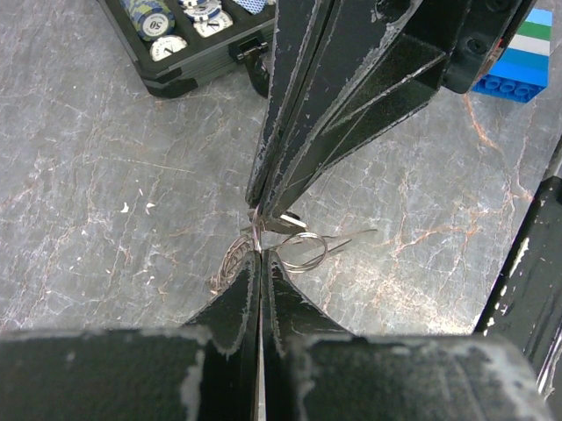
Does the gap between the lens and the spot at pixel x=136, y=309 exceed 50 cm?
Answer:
No.
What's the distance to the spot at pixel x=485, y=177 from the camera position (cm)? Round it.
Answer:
40 cm.
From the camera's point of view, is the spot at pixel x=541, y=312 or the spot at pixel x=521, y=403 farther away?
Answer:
The spot at pixel x=541, y=312.
